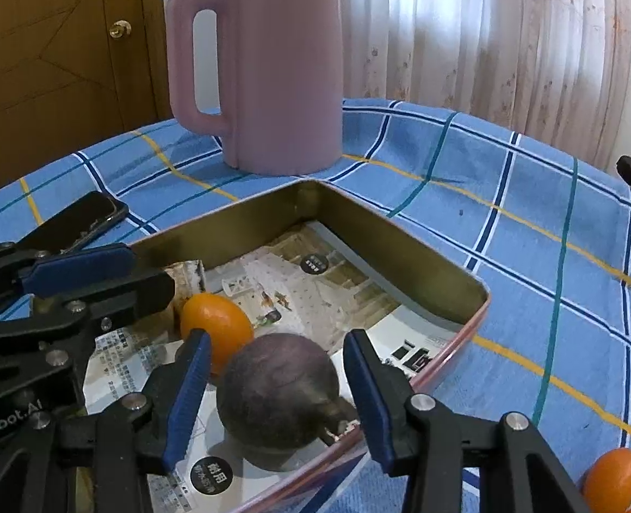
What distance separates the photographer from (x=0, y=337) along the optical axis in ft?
0.203

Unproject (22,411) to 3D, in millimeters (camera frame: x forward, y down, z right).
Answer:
(50, 39, -69)

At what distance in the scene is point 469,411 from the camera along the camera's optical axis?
0.145m

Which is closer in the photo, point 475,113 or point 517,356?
point 517,356

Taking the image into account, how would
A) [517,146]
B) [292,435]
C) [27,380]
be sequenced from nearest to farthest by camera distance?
[27,380] → [292,435] → [517,146]

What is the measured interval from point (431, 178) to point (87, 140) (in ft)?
3.114

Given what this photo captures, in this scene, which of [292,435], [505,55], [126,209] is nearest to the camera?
[292,435]

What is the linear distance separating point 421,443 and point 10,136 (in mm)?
1121

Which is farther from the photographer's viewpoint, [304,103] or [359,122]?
[359,122]

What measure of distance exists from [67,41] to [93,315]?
0.982 metres

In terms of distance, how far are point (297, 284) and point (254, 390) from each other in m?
0.113

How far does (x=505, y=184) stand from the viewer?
29.3 cm

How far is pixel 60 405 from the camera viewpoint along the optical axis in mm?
60

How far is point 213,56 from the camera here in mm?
750

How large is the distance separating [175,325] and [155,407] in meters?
0.102

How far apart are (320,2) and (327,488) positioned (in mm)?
355

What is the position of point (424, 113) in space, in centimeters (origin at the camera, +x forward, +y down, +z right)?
(35.6, -16.7, 13.2)

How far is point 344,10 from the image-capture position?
77.4cm

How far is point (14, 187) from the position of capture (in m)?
0.260

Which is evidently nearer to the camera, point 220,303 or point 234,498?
point 234,498

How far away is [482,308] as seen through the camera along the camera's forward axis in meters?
0.138

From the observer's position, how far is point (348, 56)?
2.867ft

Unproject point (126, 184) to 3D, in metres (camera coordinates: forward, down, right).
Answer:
(0.308, -0.076, -0.199)
